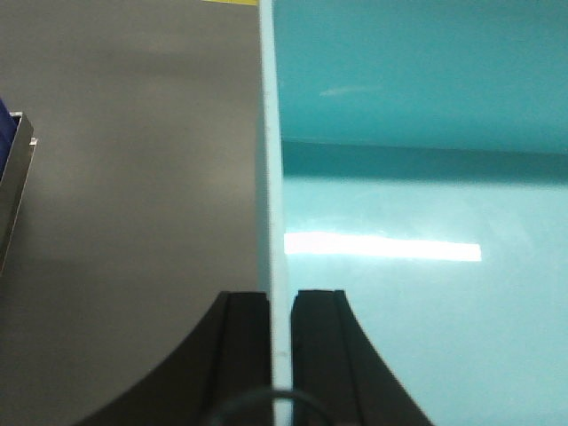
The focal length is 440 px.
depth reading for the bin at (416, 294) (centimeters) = 21.5
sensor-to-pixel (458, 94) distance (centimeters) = 22.7
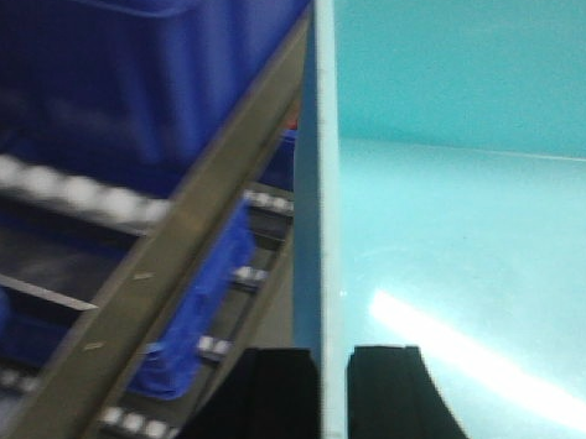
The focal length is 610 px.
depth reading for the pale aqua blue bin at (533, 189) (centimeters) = 23.9
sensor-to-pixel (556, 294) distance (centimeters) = 21.9
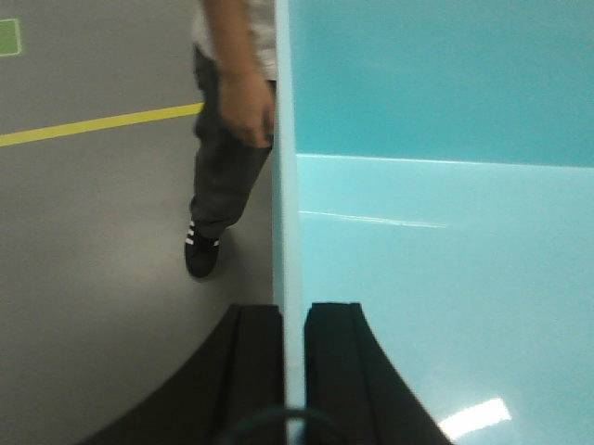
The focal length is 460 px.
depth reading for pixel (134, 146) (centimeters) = 165.8
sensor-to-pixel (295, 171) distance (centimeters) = 15.0
